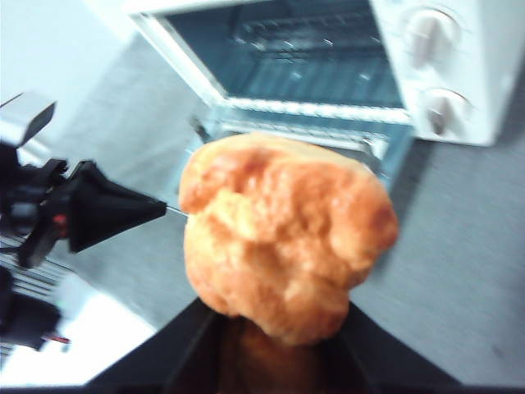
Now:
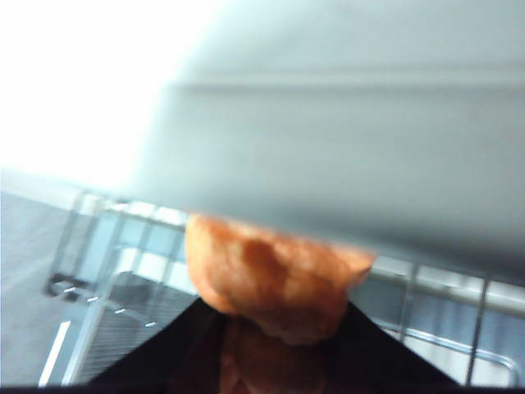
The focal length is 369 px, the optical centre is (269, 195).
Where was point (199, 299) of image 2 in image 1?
on the gripper
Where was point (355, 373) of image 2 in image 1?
on the gripper
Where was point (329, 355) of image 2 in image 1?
on the gripper
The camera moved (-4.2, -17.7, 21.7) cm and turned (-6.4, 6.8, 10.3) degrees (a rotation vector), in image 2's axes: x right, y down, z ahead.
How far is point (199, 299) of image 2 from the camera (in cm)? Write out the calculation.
Match in image 1: it moves with the camera, so can't triangulate
Estimated depth ≈ 10.0 cm
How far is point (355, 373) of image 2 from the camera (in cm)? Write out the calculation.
Match in image 1: it moves with the camera, so can't triangulate
Estimated depth ≈ 7.4 cm
